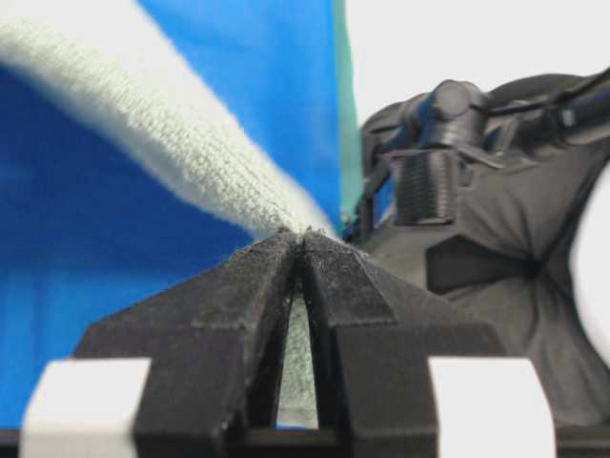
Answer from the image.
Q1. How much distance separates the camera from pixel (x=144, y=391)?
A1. Approximately 7.7cm.

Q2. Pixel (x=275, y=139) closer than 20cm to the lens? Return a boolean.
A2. False

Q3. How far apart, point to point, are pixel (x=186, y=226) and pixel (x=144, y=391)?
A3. Approximately 37.6cm.

